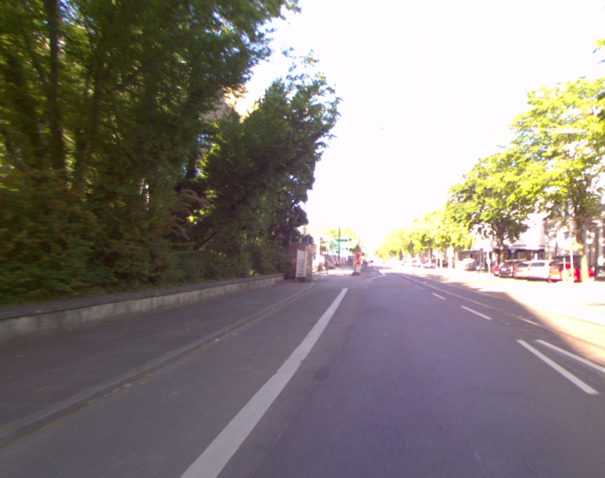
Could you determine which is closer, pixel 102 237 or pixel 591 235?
pixel 102 237

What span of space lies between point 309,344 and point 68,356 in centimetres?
390

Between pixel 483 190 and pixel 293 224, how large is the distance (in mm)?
18948

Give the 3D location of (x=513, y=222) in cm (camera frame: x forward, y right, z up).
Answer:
(3762, 1979, 158)

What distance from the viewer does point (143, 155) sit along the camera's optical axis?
10887 millimetres

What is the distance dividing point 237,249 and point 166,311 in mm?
7679

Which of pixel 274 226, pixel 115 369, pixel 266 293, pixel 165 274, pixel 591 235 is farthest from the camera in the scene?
pixel 591 235

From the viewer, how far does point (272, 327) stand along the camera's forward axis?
11.3 metres

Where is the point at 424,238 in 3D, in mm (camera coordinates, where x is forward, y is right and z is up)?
(76397, 22496, 66)

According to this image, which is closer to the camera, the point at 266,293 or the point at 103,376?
the point at 103,376

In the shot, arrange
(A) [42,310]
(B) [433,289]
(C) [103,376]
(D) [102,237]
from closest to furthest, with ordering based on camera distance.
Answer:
(C) [103,376]
(A) [42,310]
(D) [102,237]
(B) [433,289]

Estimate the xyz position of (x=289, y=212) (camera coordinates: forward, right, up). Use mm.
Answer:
(29008, -435, 1666)

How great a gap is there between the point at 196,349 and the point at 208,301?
7.29 m

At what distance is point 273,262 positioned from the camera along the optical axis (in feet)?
85.1

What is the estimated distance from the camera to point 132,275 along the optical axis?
12161 millimetres

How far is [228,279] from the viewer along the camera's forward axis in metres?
19.3

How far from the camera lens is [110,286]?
12199mm

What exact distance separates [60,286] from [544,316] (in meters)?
11.6

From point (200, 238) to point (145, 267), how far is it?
4.06 metres

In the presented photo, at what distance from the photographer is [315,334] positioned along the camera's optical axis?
985cm

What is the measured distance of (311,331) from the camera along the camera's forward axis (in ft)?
33.9

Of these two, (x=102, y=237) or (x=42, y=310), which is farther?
(x=102, y=237)

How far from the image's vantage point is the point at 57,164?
11224mm
